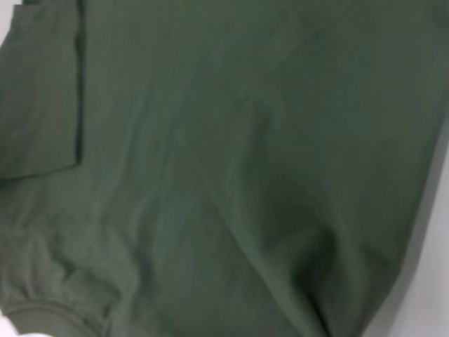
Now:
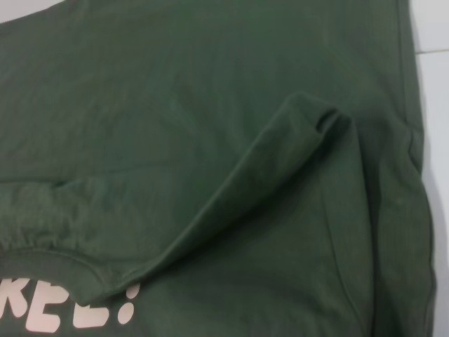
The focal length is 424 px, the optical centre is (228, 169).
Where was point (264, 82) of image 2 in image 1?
out of view
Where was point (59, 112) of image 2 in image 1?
out of view
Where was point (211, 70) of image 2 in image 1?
out of view
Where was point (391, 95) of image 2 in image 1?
out of view
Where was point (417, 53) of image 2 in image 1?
out of view
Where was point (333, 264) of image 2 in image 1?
out of view
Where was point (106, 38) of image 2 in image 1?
out of view
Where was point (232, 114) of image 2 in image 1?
out of view
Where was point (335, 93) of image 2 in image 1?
out of view
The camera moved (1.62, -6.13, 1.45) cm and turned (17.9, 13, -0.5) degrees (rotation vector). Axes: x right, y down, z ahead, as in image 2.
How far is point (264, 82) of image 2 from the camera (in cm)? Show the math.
In image 1: out of view, so can't triangulate
Estimated depth ≈ 32.8 cm
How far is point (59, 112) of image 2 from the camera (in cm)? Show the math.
In image 1: out of view, so can't triangulate
Estimated depth ≈ 41.4 cm
